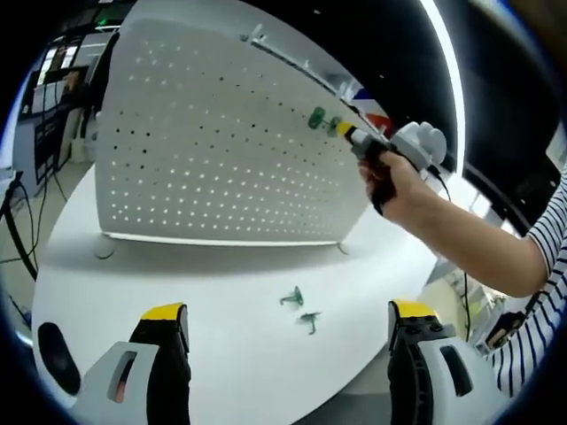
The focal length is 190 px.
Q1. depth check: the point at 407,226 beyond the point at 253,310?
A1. no

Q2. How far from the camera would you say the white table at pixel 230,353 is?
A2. about 0.214 metres

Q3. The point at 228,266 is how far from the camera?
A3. about 0.359 metres

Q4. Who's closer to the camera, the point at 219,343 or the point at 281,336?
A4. the point at 219,343

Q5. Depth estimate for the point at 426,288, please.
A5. about 0.708 metres

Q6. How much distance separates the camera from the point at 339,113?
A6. about 0.320 metres

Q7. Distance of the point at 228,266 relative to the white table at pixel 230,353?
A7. about 0.181 metres

